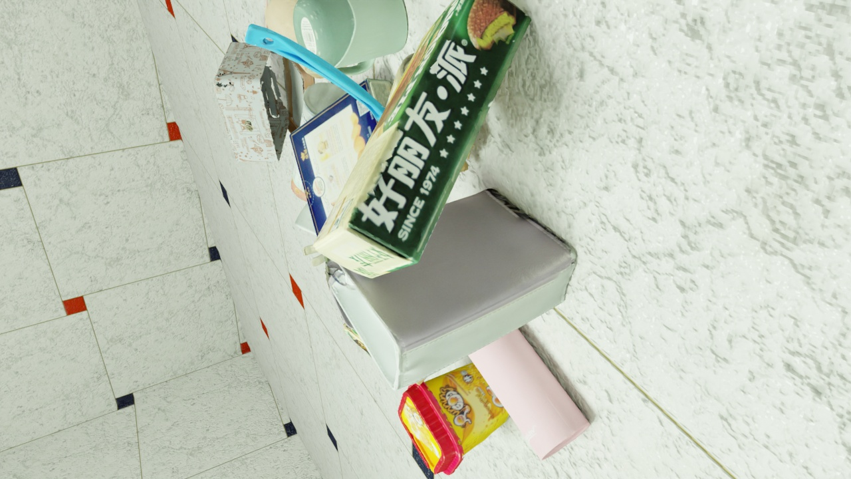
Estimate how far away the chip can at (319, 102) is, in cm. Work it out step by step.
Edge pixels: (319, 82), (304, 199)
Physical span across the view ≈ 18.5 cm
Span in pixels = √((319 − 304)² + (199 − 82)²) = 118 px
Focal length ≈ 610 px
Distance from the camera = focal length × physical span ÷ span in pixels = 610 × 18.5 ÷ 118 = 95.6 cm
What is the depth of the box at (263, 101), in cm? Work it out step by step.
Edge pixels: (257, 46), (257, 162)
Physical span across the view ≈ 20.1 cm
Span in pixels = 162 − 46 = 116 px
Distance from the camera = focal length × physical span ÷ span in pixels = 610 × 20.1 ÷ 116 = 105.7 cm
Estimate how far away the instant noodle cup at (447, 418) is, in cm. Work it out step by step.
Edge pixels: (413, 442), (491, 388)
Physical span across the view ≈ 12.3 cm
Span in pixels = √((491 − 413)² + (442 − 388)²) = 95 px
Distance from the camera = focal length × physical span ÷ span in pixels = 610 × 12.3 ÷ 95 = 79.0 cm
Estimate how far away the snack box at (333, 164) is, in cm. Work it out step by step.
Edge pixels: (378, 79), (300, 227)
Physical span across the view ≈ 21.8 cm
Span in pixels = √((378 − 300)² + (227 − 79)²) = 167 px
Distance from the camera = focal length × physical span ÷ span in pixels = 610 × 21.8 ÷ 167 = 79.6 cm
